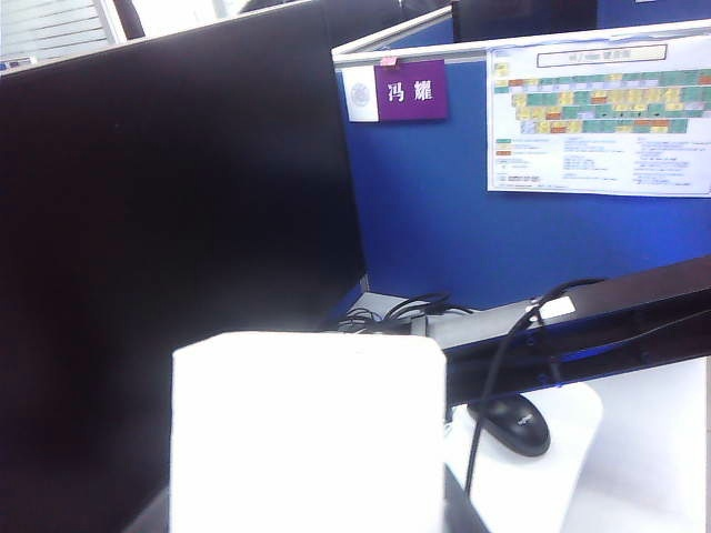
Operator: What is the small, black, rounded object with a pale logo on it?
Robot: A computer mouse
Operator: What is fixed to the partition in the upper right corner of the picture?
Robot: It is a printed sheet showing a colour-coded keyboard chart.
Operator: depth of the dark monitor at (167, 255)
Robot: 16.5 inches from the camera.
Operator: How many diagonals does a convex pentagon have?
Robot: A convex pentagon has five diagonals.
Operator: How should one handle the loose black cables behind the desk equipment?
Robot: Gently, without pulling or snagging them
Operator: Between point (677, 170) and point (421, 265), which is at greater depth?
Robot: Point (421, 265) is more distant.
